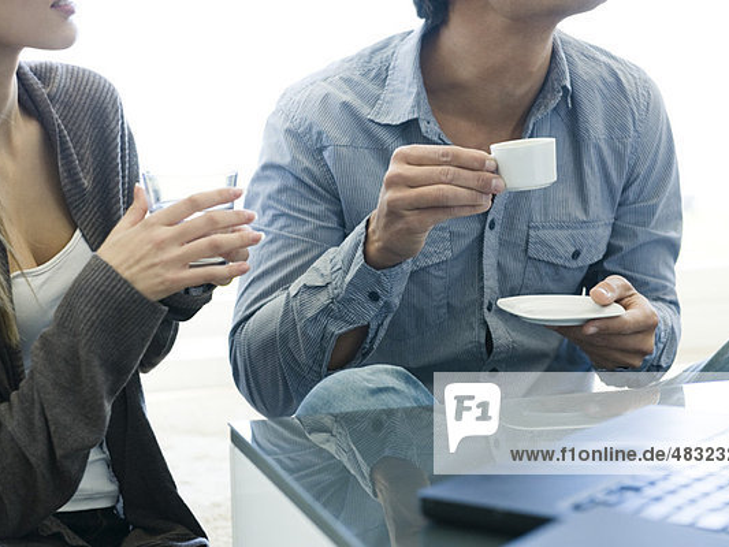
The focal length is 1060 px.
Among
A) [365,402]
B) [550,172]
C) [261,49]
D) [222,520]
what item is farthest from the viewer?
[261,49]

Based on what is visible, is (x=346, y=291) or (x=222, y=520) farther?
(x=222, y=520)

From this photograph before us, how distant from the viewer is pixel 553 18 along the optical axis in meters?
1.51

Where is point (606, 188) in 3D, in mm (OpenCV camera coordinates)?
(375, -132, 1642)

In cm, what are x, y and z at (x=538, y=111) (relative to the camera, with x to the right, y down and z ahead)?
(26, -25, 160)

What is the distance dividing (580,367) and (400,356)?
11.3 inches

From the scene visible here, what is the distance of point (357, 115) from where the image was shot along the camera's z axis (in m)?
1.57

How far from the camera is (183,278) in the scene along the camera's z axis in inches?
41.9

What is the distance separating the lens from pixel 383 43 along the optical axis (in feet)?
5.56

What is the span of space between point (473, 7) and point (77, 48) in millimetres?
1998

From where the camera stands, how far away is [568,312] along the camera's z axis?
1.24 m

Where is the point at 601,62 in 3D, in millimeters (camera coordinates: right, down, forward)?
(379, -338, 1696)

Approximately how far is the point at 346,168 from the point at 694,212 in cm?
289

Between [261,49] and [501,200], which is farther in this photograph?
[261,49]

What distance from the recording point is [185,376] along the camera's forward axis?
350 cm

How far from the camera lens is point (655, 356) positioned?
1.51 m

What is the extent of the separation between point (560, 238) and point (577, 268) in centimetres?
6

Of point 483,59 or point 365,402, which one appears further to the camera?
point 483,59

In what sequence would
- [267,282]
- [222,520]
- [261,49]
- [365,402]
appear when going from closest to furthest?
[365,402] → [267,282] → [222,520] → [261,49]

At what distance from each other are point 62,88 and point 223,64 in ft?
6.84

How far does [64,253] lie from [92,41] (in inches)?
85.7

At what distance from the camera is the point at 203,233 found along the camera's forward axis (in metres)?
1.06

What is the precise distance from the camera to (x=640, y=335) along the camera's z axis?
1394mm
